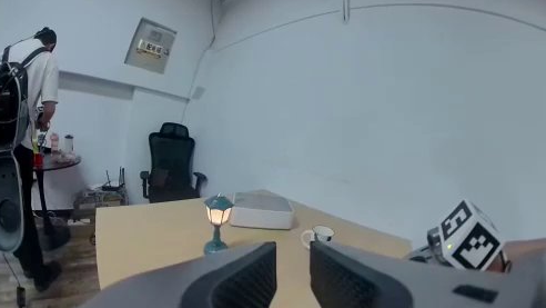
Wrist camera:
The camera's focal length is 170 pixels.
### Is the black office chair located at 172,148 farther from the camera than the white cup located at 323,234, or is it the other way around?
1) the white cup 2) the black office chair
2

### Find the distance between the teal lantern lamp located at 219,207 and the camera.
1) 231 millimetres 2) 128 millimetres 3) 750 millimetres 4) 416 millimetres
4

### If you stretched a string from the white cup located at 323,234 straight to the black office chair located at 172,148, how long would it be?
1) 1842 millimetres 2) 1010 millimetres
1

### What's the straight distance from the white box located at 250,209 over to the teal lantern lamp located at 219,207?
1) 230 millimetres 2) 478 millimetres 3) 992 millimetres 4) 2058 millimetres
1

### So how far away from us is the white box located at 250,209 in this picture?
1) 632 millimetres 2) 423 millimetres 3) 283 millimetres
1

